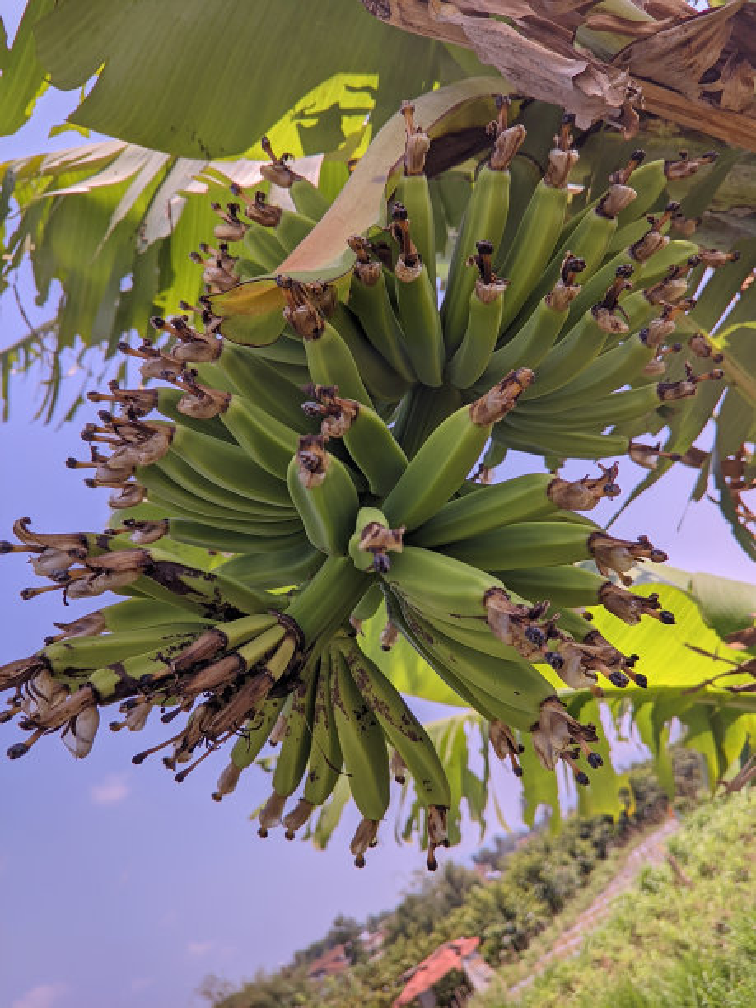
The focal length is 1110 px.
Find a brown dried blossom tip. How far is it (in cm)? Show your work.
Pixel: (587, 664)
Opposite edges: (546, 656), (626, 676)
Size in pixels = √((626 − 546)² + (676 − 656)²) = 82 px
Physical size ≈ 4.2 cm
Distance = focal length × physical size ÷ size in pixels = 1110 × 4.2 ÷ 82 = 56.9 cm
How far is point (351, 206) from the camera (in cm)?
64.5
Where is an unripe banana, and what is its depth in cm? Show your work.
Pixel: (481, 226)
Opposite edges: (448, 351), (504, 101)
Size in pixels = √((504 − 448)² + (351 − 101)²) = 256 px
Physical size ≈ 15.5 cm
Distance = focal length × physical size ÷ size in pixels = 1110 × 15.5 ÷ 256 = 67.2 cm
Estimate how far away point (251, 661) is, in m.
0.574
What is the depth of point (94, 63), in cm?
80.3
